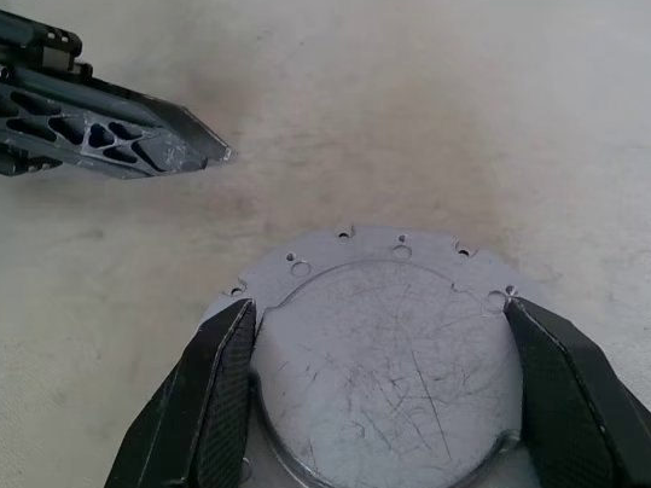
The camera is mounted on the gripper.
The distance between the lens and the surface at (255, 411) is 9.3 centimetres.
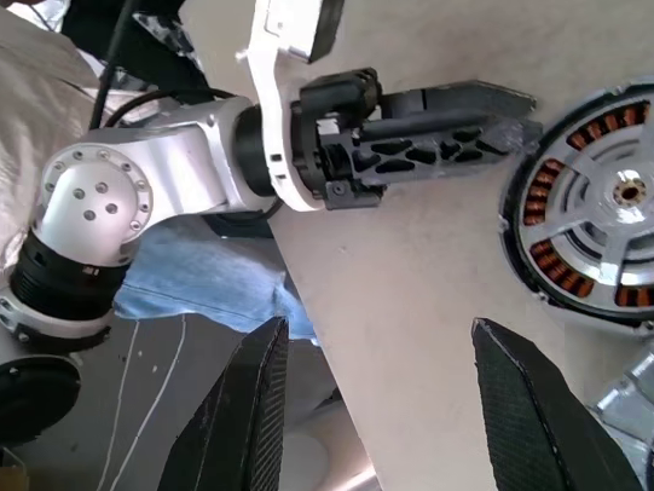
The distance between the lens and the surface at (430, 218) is 24.5 centimetres.
